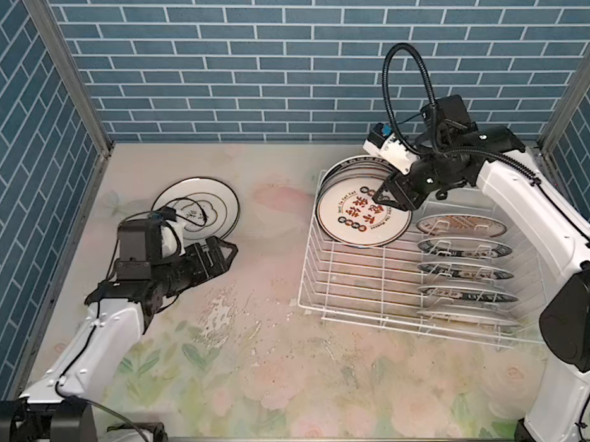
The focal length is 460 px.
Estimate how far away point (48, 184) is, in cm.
102.0
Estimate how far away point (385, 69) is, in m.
0.733
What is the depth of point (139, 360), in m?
0.875
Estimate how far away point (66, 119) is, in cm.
110.6
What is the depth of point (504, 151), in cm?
60.9
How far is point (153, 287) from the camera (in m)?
0.656
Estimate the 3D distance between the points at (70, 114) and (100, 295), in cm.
67.0
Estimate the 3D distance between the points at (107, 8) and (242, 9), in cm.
28.3
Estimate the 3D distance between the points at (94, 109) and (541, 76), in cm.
110.2
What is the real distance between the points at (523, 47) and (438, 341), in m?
0.676
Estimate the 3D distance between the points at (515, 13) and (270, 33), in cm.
52.3
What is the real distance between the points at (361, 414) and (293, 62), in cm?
74.7
